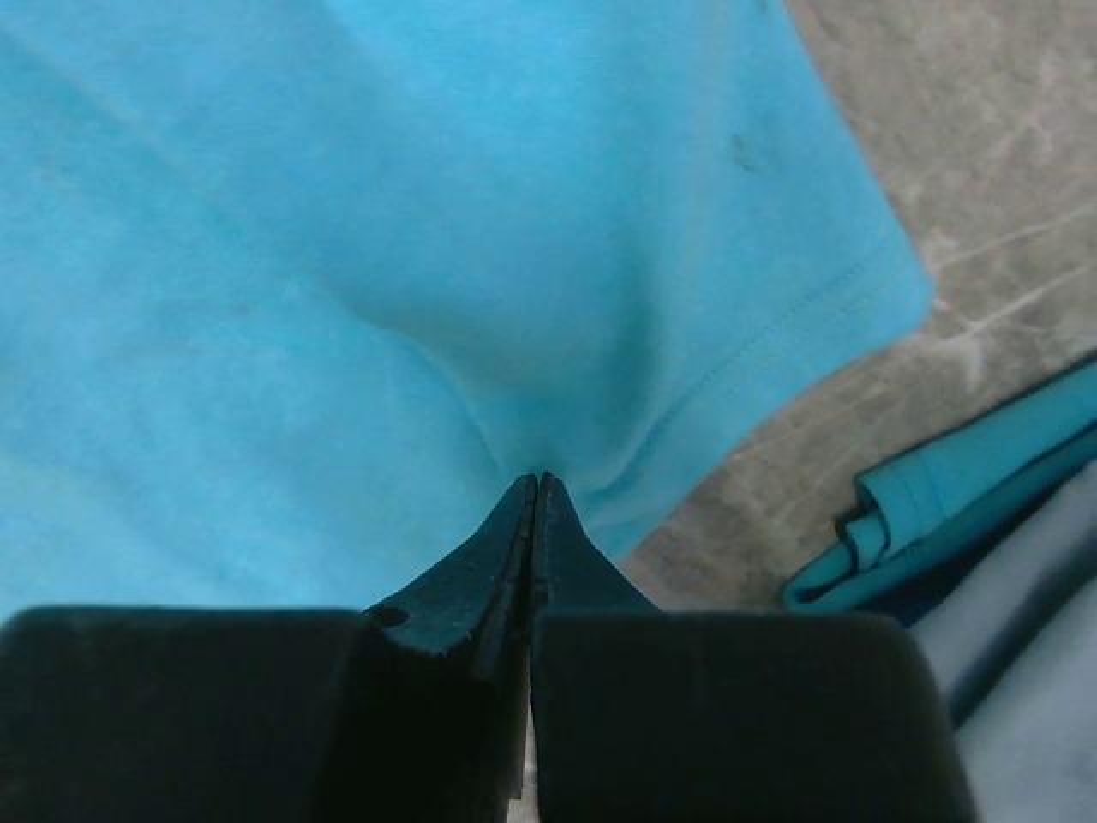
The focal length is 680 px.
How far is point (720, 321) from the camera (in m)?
0.15
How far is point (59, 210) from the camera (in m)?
0.11
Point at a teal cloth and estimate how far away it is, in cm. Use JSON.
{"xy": [938, 498], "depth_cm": 18.8}
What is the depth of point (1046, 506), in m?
0.17
